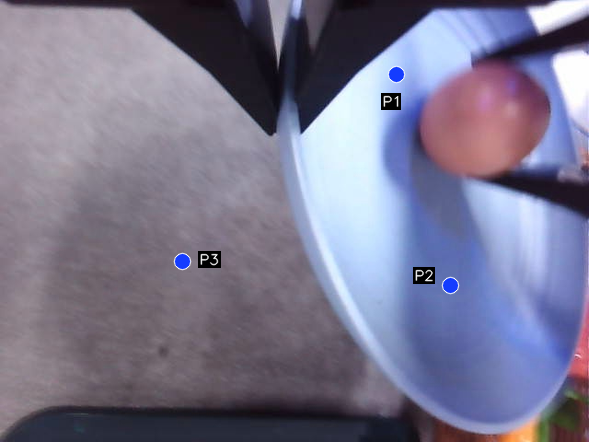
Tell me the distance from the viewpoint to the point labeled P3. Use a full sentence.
The distance between the lens and the point labeled P3 is 21.9 cm.
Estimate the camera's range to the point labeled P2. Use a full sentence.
The estimated depth of the point labeled P2 from the camera is 16.9 cm.
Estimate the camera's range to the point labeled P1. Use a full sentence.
The estimated depth of the point labeled P1 from the camera is 16.8 cm.
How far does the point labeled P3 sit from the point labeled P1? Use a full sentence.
As the crow flies, the point labeled P1 to the point labeled P3 is 13.7 cm.
